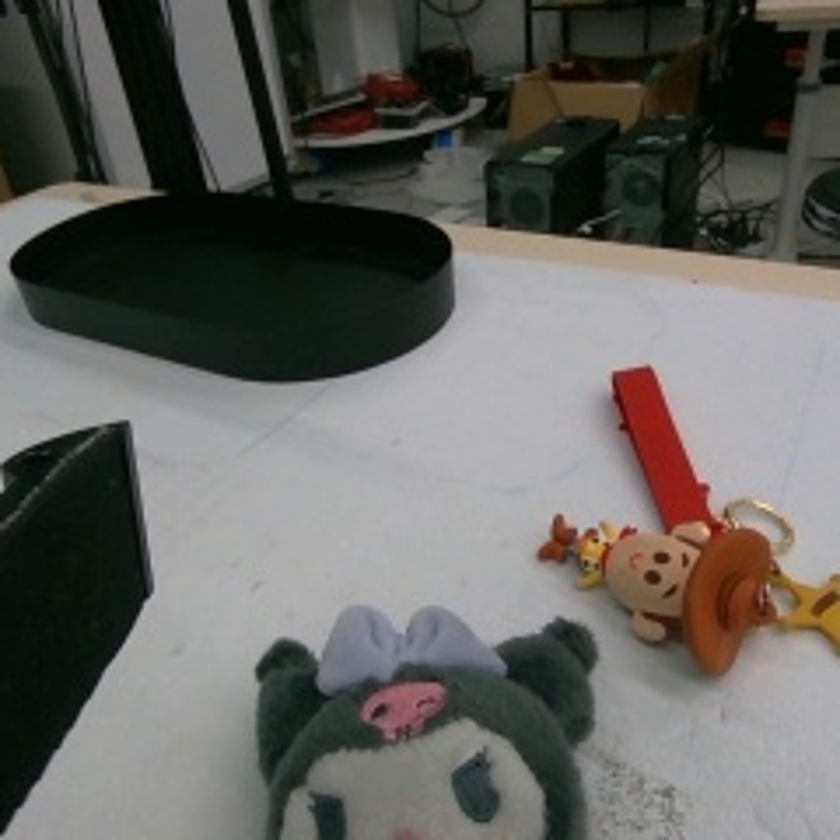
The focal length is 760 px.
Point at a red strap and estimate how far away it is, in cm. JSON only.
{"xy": [677, 495], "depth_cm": 26.3}
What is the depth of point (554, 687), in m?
0.179
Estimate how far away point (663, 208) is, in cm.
170.1
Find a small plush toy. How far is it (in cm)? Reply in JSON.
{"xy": [425, 726], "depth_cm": 14.9}
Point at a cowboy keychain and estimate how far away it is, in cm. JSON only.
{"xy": [687, 575], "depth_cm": 21.1}
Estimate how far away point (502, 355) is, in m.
0.370
